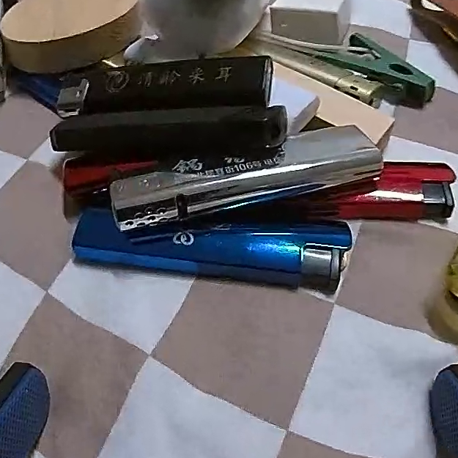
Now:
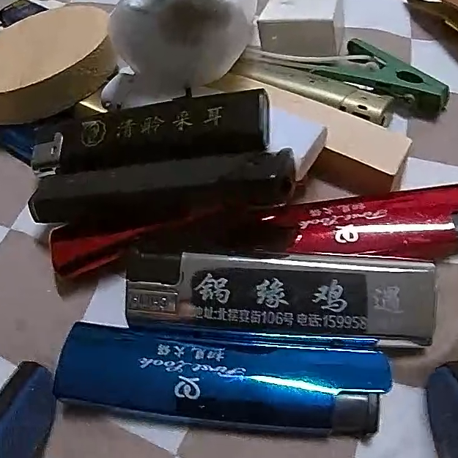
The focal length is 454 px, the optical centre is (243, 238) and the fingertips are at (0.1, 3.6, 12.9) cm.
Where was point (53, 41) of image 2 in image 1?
[85, 4]
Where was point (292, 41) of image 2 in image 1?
[300, 28]
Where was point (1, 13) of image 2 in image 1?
out of view
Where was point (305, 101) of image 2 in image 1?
[303, 77]
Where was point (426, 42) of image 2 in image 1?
[422, 44]
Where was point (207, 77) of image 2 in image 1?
[220, 47]
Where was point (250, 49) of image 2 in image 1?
[261, 31]
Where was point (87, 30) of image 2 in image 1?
out of view
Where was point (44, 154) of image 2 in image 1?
[69, 96]
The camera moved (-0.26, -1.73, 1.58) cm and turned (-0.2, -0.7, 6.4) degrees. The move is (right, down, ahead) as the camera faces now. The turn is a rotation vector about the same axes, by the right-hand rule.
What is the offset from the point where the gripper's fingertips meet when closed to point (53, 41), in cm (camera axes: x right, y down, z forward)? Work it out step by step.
Same point in image 1: (85, 4)
Lens distortion: too large to triangulate
Depth by eye: about 15.8 cm
Right of the camera: about -7.6 cm
Down from the camera: about -7.9 cm
Offset = (right, down, depth) - fingertips = (-7.6, -7.9, 15.8) - (0.1, 3.6, 12.9) = (-7.7, -11.5, 2.9) cm
Between the fingers? no
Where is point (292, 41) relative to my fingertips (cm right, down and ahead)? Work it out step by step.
Same point in image 1: (300, 28)
Lens distortion: too large to triangulate
Depth by eye: about 16.4 cm
Right of the camera: about 1.9 cm
Down from the camera: about -7.7 cm
Offset = (right, down, depth) - fingertips = (1.9, -7.7, 16.4) - (0.1, 3.6, 12.9) = (1.8, -11.3, 3.5) cm
Between the fingers? no
